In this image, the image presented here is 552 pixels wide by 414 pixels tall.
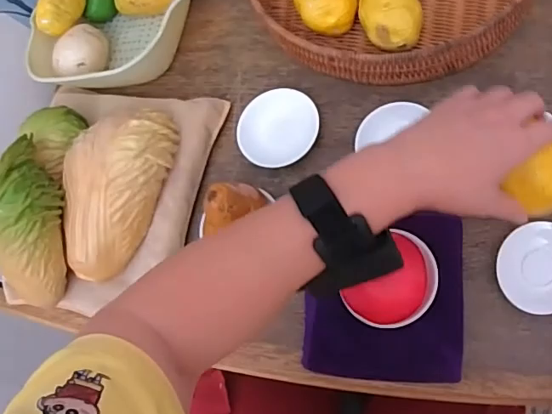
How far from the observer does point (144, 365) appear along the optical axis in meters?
0.253

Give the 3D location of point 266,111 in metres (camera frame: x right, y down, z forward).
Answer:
(-0.011, -0.098, 0.534)

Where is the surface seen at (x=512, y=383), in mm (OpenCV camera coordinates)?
(204, 161, 414)

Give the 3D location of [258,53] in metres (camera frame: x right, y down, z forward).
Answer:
(-0.024, -0.174, 0.583)

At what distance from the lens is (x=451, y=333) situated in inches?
17.02

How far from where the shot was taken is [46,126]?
536mm

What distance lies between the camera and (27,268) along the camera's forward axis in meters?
0.484

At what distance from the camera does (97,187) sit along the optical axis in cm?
48.7

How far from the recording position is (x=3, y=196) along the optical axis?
44.8cm

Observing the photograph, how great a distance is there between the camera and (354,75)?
1.685ft

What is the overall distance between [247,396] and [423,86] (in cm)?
38.9

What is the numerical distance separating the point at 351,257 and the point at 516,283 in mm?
173

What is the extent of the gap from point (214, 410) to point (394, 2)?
47.2 centimetres

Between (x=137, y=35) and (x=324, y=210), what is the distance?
45.4 cm

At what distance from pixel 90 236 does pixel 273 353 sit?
0.690 feet

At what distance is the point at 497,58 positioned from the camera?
49.4 cm

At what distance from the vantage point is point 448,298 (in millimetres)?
435
